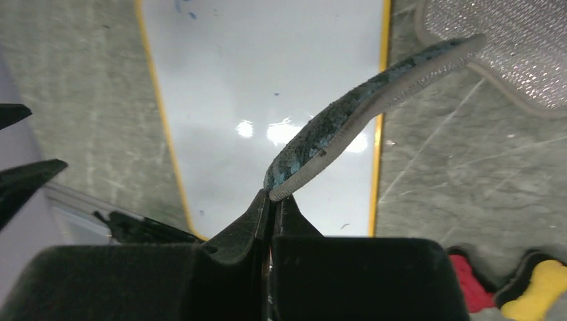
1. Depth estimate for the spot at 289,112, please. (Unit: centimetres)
31.2 centimetres.
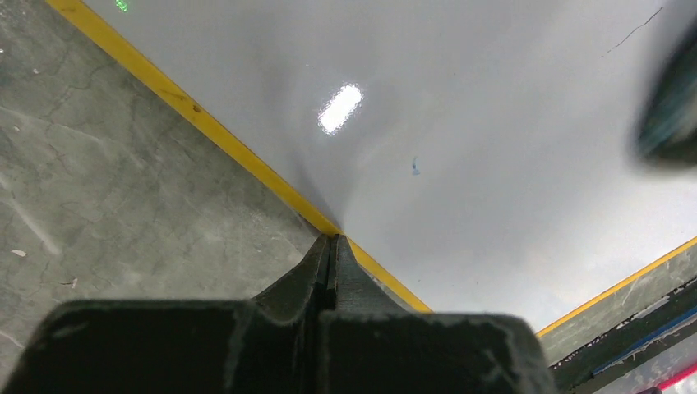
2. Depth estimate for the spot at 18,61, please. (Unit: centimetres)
9.1 centimetres.
